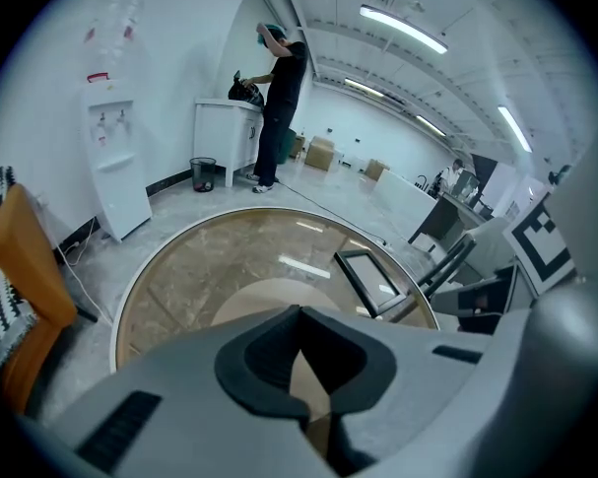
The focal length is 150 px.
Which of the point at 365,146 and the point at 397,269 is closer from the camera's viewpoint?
the point at 397,269

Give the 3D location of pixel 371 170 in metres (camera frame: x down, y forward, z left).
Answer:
(-2.381, 4.634, -2.559)

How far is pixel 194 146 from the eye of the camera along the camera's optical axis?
1111 millimetres

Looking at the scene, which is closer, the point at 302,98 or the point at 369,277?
the point at 369,277

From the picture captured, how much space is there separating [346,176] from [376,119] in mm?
2977

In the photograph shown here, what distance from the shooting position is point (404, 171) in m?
4.56

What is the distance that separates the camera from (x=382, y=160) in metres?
4.61

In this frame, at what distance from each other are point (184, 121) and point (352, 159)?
533.3 cm

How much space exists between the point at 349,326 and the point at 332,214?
1.55 metres

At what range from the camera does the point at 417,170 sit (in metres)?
4.38

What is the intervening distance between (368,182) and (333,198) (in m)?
2.67

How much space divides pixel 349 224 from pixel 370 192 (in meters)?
2.03

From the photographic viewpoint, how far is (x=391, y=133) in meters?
4.03

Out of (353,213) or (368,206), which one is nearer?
(353,213)

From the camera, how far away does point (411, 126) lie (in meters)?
3.67

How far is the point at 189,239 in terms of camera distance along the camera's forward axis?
0.26 metres

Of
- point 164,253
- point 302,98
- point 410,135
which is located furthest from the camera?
point 410,135

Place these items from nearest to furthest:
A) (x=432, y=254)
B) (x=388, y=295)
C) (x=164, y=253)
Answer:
1. (x=164, y=253)
2. (x=388, y=295)
3. (x=432, y=254)

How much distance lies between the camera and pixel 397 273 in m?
0.38

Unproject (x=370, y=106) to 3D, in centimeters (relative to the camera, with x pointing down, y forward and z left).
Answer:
(-442.3, 368.6, -241.7)

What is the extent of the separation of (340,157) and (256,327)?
5863mm

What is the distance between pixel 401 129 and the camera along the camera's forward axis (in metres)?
3.84

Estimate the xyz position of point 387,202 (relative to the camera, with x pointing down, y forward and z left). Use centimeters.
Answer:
(-72.6, 267.7, -177.7)
